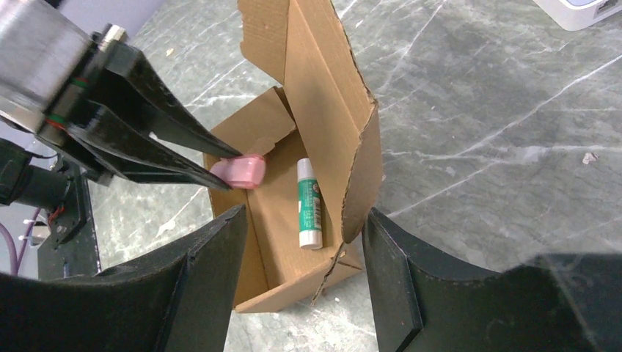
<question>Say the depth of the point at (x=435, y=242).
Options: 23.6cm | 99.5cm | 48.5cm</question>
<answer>23.6cm</answer>
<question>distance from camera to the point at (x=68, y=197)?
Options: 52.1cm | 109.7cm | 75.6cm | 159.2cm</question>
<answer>52.1cm</answer>
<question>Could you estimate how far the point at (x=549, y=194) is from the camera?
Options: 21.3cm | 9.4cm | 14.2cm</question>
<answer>21.3cm</answer>
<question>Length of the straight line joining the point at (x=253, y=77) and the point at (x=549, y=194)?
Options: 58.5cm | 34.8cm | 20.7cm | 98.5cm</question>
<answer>34.8cm</answer>
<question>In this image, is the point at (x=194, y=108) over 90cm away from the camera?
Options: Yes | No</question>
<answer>No</answer>
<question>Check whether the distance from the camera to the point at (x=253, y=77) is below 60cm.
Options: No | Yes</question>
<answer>Yes</answer>
